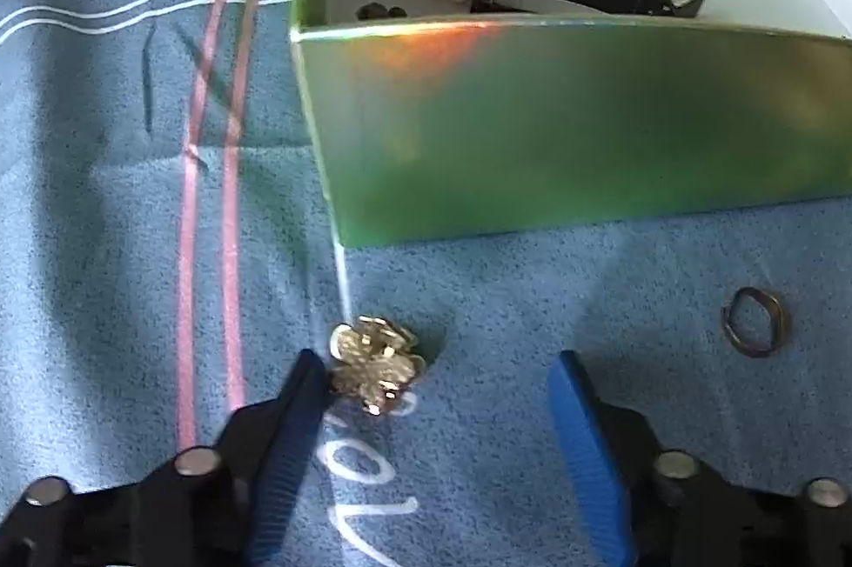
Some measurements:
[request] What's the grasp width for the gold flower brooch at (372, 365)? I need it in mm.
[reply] 23 mm or so.
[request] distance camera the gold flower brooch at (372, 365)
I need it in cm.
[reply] Depth: 12.5 cm.
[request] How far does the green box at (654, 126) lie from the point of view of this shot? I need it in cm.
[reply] That's 11.2 cm.
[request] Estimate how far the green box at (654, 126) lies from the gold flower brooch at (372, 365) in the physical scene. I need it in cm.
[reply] approx 8.6 cm
